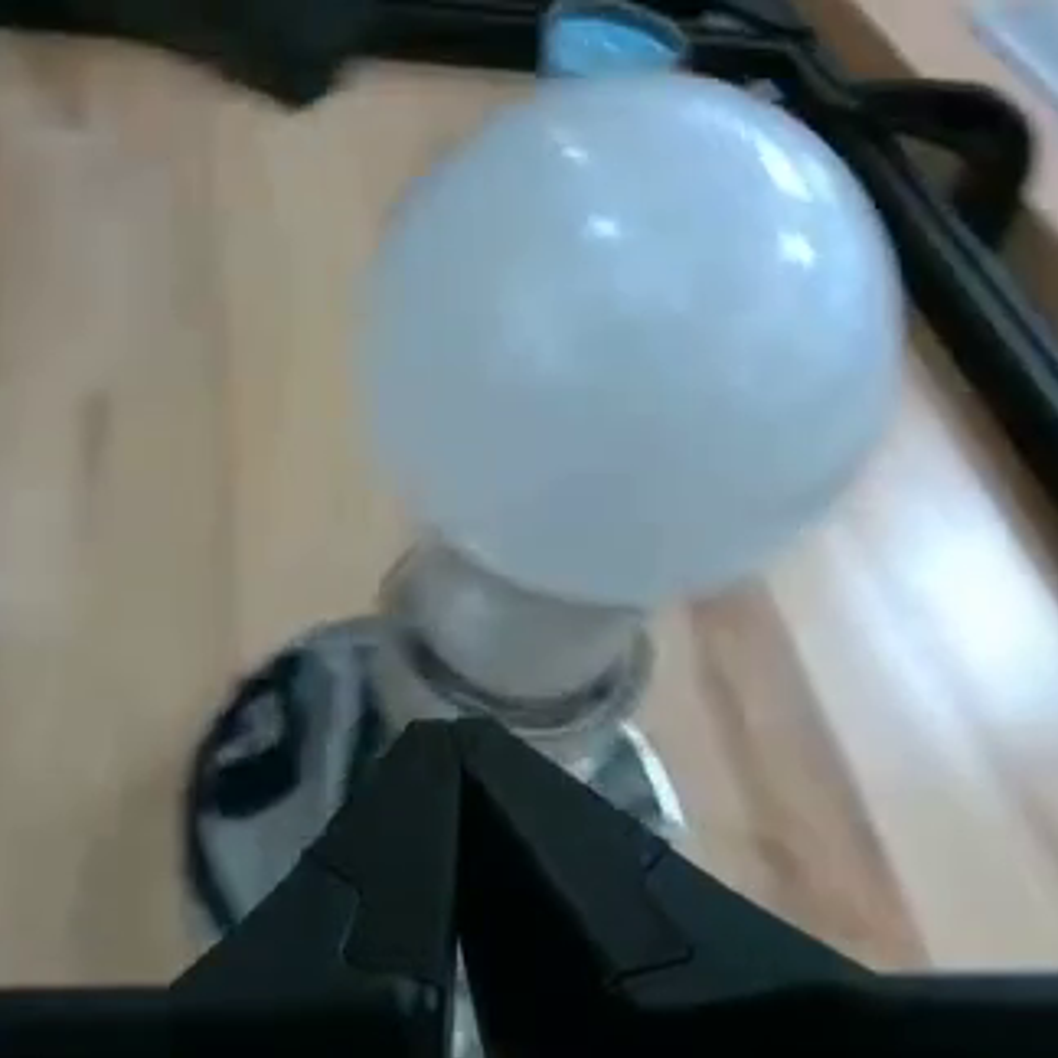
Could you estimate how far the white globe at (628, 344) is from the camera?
Roughly 10.6 cm.
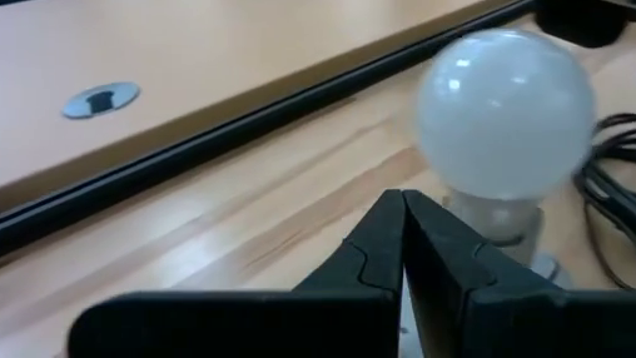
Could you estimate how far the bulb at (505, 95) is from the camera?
Roughly 11.5 cm.
